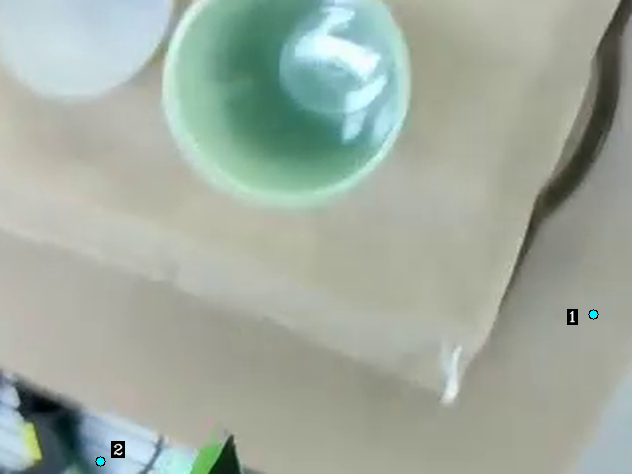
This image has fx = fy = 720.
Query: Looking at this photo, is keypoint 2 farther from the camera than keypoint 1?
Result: Yes.
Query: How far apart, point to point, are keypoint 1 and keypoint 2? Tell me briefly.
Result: About 0.514 m, straight-line.
